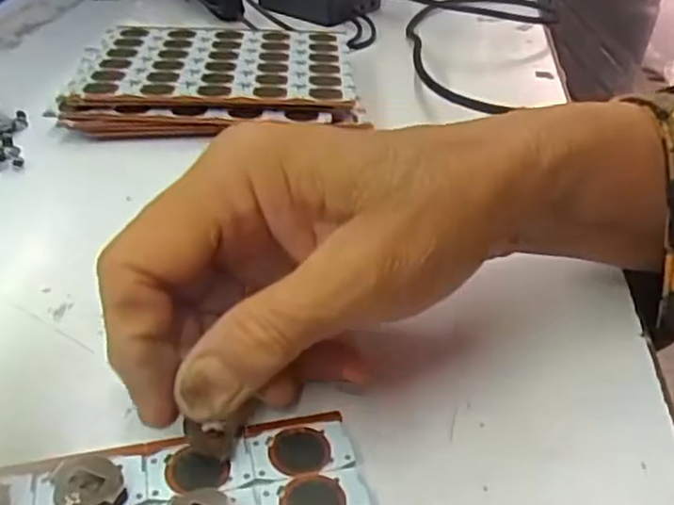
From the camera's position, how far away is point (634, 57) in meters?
2.04

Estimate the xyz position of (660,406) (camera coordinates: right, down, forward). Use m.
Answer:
(0.108, 0.051, 0.235)

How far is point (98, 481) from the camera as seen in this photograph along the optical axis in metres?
0.20

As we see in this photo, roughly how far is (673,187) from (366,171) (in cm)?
11.3

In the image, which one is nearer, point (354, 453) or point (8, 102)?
point (354, 453)

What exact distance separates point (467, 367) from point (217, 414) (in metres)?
0.09

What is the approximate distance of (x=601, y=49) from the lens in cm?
197.3

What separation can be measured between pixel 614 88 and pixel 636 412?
2027 mm

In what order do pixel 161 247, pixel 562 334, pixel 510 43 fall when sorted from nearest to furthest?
pixel 161 247 < pixel 562 334 < pixel 510 43

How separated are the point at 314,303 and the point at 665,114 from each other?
0.14 meters

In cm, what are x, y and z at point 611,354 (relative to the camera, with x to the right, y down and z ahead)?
(10.0, 3.7, 25.8)

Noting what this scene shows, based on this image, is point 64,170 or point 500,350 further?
point 64,170

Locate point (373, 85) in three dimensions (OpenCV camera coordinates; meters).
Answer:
(0.023, -0.104, 0.438)

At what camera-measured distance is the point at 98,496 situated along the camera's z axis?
19.2 cm

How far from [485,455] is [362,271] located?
2.89 inches

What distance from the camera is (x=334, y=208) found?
0.20 metres

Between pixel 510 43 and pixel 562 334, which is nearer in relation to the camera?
pixel 562 334

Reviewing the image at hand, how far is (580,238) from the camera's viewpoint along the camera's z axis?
253 mm

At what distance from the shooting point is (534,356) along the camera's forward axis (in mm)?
255

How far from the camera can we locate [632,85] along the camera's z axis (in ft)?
6.92

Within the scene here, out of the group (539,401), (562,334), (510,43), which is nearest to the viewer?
(539,401)

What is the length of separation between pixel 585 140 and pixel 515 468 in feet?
0.34

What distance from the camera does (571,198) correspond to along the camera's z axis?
0.758ft
